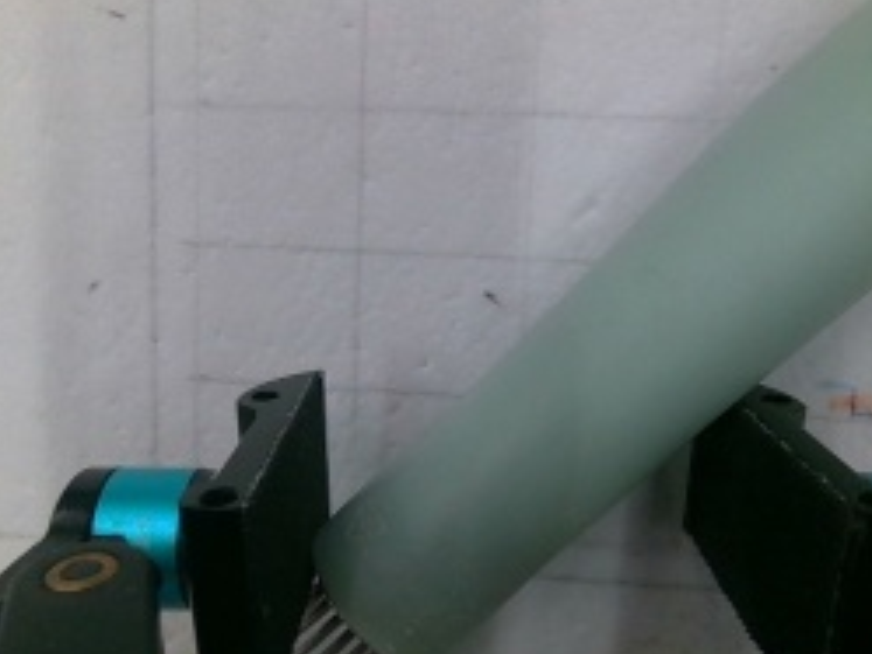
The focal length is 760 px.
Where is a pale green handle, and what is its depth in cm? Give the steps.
Position in the image: (856, 155)
Endpoints: (664, 195), (799, 342)
Size in pixels = sqrt((799 - 664)^2 + (342 - 195)^2) = 200 px
Real size ≈ 2.3 cm
Distance = focal length * real size / size in pixels = 760 * 2.3 / 200 = 8.7 cm
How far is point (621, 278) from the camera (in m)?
0.086
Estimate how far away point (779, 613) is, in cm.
7.5
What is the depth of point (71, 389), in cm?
11.7
